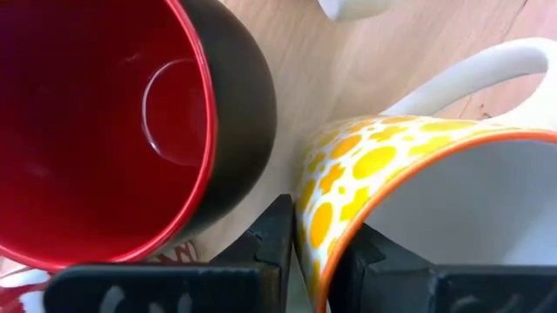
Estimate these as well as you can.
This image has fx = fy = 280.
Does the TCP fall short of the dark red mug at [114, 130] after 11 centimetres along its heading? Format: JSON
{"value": false}
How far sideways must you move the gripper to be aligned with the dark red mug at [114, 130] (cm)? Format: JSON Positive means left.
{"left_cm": 9.6}
